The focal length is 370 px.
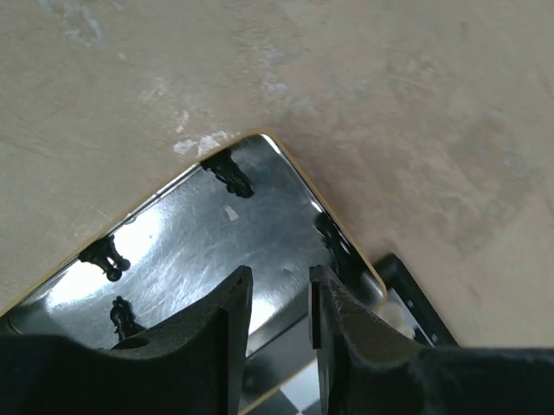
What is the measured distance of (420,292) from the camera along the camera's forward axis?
231 millimetres

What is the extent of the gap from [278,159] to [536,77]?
0.18 meters

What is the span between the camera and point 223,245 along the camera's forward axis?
229 millimetres

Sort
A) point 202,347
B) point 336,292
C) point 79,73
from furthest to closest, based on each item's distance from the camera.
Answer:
point 79,73 → point 336,292 → point 202,347

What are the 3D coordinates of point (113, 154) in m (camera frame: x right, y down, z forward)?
(-0.092, -0.030, 0.217)

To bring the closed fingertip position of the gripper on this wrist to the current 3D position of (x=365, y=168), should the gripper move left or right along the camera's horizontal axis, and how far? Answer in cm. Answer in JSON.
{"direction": "right", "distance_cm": 5.2}

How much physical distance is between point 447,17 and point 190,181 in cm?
18.4

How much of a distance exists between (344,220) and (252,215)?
5.8cm

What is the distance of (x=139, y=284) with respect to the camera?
9.02 inches

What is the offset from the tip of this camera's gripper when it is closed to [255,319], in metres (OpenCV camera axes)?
(-0.017, 0.045, 0.089)

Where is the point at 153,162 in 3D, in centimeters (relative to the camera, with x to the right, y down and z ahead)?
(-7.0, -2.6, 21.9)

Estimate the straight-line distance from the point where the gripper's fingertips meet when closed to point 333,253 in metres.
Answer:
0.09

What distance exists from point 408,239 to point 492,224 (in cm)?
6.1

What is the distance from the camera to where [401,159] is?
0.23 meters

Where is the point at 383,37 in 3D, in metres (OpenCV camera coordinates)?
(0.064, -0.101, 0.218)

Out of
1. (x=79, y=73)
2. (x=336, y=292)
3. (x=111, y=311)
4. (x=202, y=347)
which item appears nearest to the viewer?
(x=202, y=347)

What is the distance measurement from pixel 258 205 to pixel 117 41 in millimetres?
117

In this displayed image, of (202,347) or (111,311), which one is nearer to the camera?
(202,347)

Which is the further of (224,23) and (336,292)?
(224,23)

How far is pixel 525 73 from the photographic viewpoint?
0.23 m

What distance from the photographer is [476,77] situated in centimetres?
22.6

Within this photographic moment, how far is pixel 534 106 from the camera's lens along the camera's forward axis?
0.23 meters

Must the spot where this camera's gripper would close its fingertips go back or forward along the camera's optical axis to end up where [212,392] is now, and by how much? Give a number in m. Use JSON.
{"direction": "back", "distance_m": 0.066}

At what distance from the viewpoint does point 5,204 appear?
217 millimetres

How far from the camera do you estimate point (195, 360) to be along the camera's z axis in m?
0.07

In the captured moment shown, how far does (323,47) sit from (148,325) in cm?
19.8

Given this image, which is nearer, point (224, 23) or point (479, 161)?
point (224, 23)
